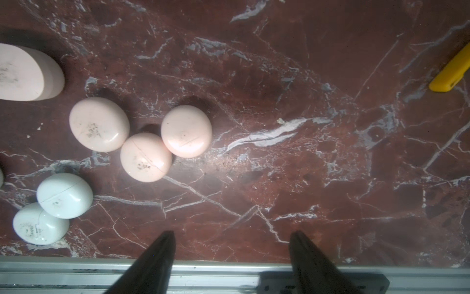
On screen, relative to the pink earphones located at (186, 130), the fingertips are lower.
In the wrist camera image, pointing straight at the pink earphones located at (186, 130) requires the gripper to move up.
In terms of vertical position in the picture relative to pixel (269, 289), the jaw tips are further up.
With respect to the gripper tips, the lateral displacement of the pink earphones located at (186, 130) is 43 millimeters to the left.
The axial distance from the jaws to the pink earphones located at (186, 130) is 82 millimeters.
